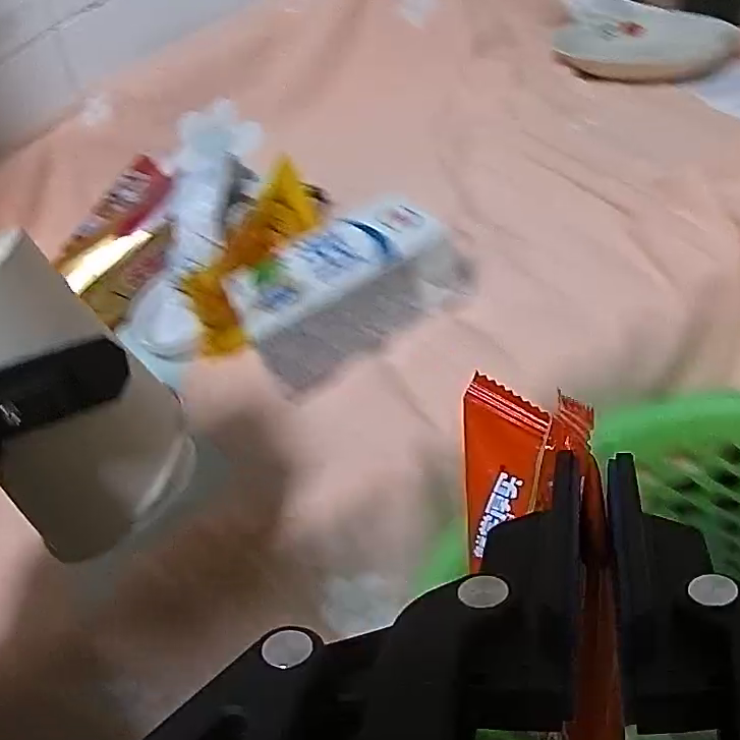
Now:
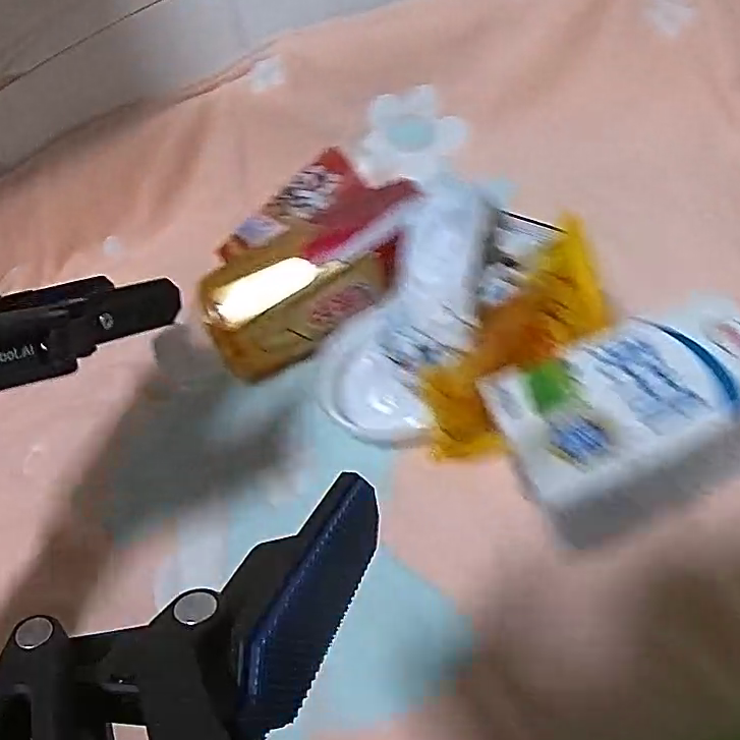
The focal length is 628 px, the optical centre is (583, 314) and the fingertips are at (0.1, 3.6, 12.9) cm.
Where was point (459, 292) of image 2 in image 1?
[210, 224]
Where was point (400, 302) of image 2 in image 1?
[178, 245]
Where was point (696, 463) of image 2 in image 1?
[364, 306]
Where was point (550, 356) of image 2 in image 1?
[268, 254]
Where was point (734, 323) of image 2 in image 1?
[400, 208]
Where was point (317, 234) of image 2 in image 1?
[128, 217]
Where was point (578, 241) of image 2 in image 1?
[289, 174]
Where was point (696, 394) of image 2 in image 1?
[360, 256]
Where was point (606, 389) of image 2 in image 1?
[300, 265]
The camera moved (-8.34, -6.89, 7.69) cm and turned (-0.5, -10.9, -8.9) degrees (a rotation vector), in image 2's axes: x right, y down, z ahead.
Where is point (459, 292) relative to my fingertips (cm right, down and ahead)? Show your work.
Same point in image 1: (210, 224)
Lens distortion: too large to triangulate
Estimated depth ≈ 25.2 cm
Right of the camera = (x - centre x) × depth / focal length = (459 - 583) × 25.2 / 628 = -5.0 cm
Down from the camera = (y - centre y) × depth / focal length = (292 - 314) × 25.2 / 628 = -0.9 cm
Offset = (right, down, depth) - fingertips = (-5.0, -0.9, 25.2) - (0.1, 3.6, 12.9) = (-5.1, -4.5, 12.3) cm
Between the fingers? no
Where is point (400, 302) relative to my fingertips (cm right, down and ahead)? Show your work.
Same point in image 1: (178, 245)
Lens distortion: too large to triangulate
Estimated depth ≈ 25.8 cm
Right of the camera ≈ -7.8 cm
Down from the camera ≈ -0.5 cm
Offset = (right, down, depth) - fingertips = (-7.8, -0.5, 25.8) - (0.1, 3.6, 12.9) = (-7.9, -4.1, 12.9) cm
Between the fingers? no
